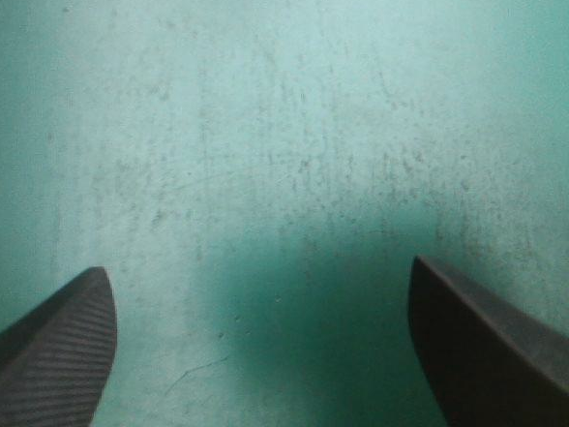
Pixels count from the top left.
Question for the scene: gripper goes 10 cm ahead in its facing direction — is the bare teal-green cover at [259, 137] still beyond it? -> yes
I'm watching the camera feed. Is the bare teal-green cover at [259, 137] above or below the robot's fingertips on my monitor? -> above
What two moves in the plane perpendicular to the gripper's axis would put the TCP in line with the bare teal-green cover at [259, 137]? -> right by 0.4 cm and down by 2.7 cm
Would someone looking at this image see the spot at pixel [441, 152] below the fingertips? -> no
